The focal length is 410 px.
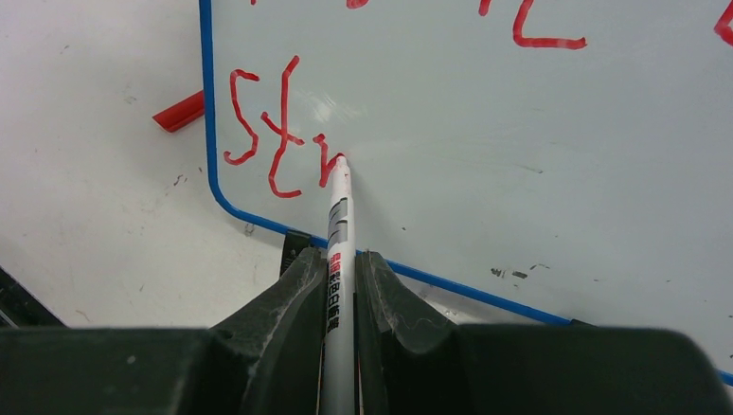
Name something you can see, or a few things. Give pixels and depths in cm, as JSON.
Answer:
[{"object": "whiteboard", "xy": [519, 152], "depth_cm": 16.7}, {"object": "white marker", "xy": [339, 227], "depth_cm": 15.3}]

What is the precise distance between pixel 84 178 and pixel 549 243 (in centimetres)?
29.2

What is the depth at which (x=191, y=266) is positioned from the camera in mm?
245

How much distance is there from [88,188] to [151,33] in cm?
13.7

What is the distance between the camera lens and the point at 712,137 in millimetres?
145

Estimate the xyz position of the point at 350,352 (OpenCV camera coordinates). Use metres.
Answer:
(-0.004, 0.038, 0.107)

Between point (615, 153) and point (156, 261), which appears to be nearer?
point (615, 153)

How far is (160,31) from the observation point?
0.321 m

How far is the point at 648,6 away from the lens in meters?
0.134

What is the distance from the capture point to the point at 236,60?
18.8 centimetres

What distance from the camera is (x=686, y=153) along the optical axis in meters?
0.149

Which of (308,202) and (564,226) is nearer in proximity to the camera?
(564,226)

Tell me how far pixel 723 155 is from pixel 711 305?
0.065 m

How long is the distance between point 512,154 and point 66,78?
33.6 cm

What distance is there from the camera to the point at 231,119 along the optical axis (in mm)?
204

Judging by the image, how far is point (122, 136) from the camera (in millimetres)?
285

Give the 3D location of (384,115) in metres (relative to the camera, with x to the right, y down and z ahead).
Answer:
(0.007, -0.040, 0.178)

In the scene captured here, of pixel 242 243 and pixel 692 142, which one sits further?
pixel 242 243
